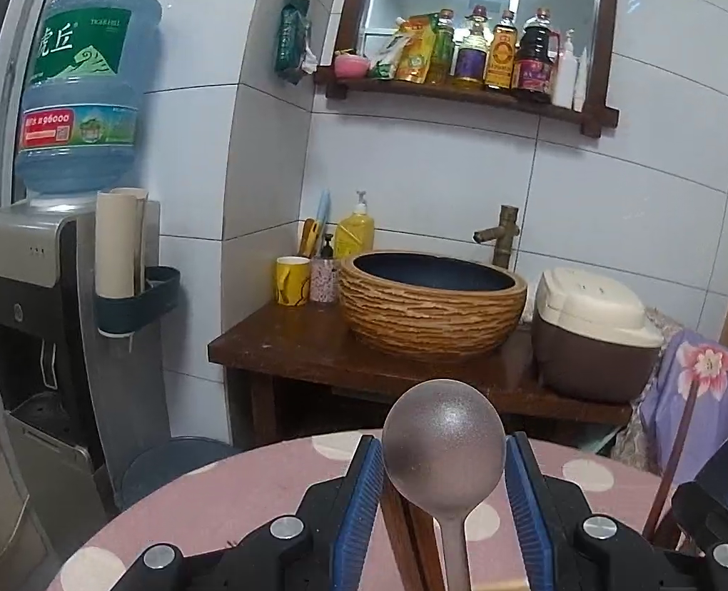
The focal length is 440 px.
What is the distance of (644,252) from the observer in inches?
39.47

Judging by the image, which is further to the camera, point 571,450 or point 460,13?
point 460,13

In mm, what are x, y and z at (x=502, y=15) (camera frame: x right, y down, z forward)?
(316, -738, 927)

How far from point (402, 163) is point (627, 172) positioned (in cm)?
59.3

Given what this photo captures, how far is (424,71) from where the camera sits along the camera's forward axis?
0.941 meters

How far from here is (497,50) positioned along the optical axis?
0.893 m

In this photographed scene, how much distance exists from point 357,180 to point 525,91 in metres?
0.481

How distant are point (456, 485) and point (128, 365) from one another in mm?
842

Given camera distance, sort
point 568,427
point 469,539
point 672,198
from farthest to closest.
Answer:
point 672,198, point 568,427, point 469,539

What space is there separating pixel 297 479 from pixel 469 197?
0.845 m

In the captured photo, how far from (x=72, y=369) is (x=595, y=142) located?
125.4 cm

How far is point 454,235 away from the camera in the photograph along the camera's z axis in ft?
3.639

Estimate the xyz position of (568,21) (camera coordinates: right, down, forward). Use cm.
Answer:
(50.0, -75.6, 91.1)

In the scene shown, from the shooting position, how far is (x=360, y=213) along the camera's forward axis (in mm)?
1090

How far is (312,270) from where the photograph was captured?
1.056m

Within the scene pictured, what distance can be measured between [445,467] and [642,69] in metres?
1.229

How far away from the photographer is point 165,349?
901 mm

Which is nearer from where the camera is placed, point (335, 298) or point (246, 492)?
point (246, 492)

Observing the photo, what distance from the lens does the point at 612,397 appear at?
649 mm

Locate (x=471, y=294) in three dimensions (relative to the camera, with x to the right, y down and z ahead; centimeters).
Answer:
(17.9, -0.3, 71.9)

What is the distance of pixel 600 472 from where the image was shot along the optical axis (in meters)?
0.471

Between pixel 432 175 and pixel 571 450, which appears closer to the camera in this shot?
pixel 571 450

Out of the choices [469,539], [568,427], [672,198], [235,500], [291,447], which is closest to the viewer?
[469,539]
